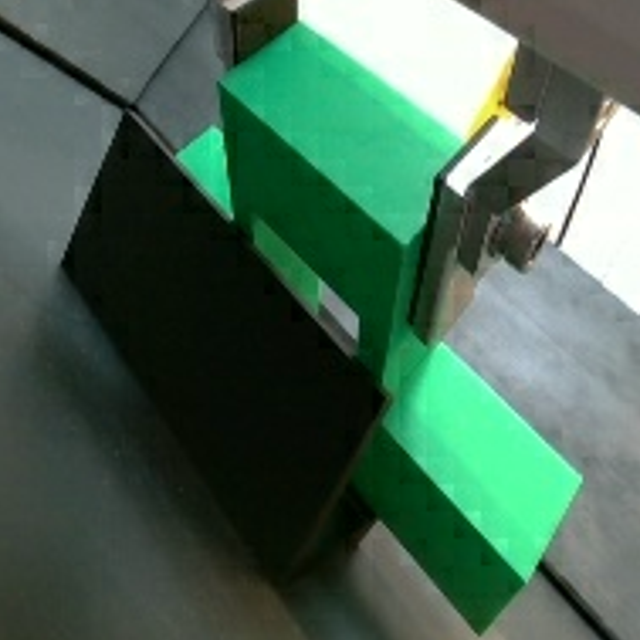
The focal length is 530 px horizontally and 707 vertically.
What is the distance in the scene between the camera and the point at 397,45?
24.67 inches

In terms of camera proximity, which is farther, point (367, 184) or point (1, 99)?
point (1, 99)

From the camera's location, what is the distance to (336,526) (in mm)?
167

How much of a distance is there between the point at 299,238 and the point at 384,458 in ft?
0.19

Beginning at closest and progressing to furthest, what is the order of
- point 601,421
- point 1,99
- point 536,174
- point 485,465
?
point 536,174 < point 485,465 < point 1,99 < point 601,421

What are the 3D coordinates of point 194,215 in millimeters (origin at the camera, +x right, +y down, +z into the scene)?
(-38, -24, 162)

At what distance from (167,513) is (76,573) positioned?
0.105 ft

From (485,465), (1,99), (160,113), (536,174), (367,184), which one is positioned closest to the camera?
(536,174)

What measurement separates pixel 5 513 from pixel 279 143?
0.274ft

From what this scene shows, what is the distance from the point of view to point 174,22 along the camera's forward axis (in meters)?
0.56

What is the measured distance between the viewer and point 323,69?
0.14 m

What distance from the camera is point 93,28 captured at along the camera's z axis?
463mm

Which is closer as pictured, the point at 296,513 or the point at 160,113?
the point at 296,513

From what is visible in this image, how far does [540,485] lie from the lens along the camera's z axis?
0.15 m

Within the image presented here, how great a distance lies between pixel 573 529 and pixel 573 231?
0.877 feet

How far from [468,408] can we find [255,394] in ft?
0.21

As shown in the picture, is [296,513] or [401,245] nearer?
[401,245]

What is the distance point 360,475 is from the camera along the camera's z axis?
0.17 m

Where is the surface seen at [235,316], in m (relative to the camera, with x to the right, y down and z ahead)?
(-0.024, -0.001, 0.152)

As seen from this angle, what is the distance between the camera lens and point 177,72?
0.54 metres

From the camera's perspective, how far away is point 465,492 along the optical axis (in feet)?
0.47

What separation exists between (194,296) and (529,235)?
0.321ft

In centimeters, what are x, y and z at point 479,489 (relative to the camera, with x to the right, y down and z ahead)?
(4.4, 3.5, 14.6)
